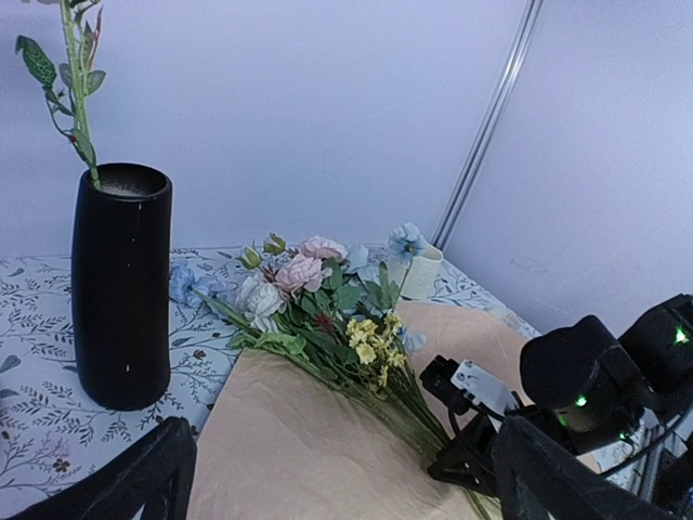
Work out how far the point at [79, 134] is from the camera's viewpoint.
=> That's 19.8 centimetres.
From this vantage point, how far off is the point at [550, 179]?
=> 74.1 centimetres.
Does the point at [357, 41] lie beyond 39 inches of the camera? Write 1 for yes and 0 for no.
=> 0
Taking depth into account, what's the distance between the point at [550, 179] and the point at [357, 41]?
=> Roughly 52.4 centimetres in a straight line.
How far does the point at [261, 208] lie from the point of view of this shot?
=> The point at [261, 208] sits about 61.7 centimetres away.
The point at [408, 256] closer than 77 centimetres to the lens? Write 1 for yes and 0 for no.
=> 1
